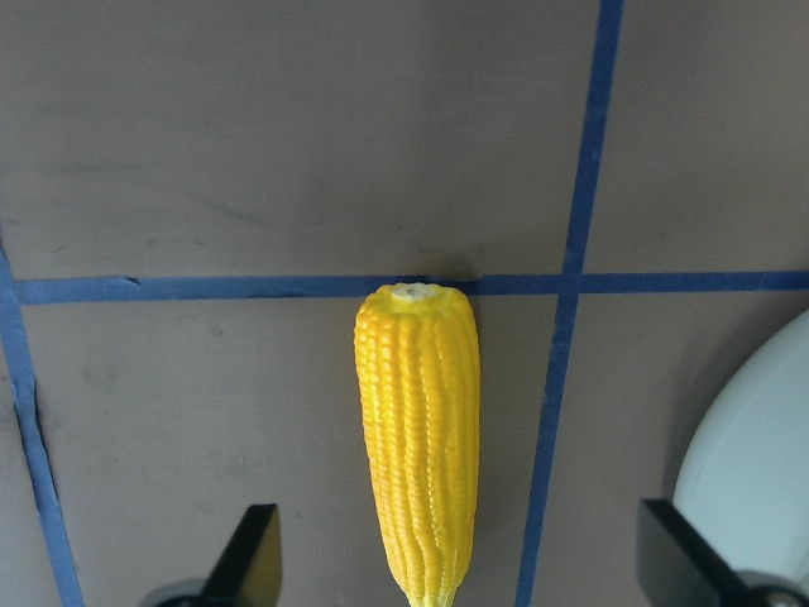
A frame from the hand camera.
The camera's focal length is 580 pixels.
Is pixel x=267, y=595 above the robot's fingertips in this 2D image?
no
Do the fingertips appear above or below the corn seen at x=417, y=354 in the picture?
below
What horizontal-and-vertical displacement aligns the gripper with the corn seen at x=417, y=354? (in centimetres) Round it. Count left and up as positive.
1, 3
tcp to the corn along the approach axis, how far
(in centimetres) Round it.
6
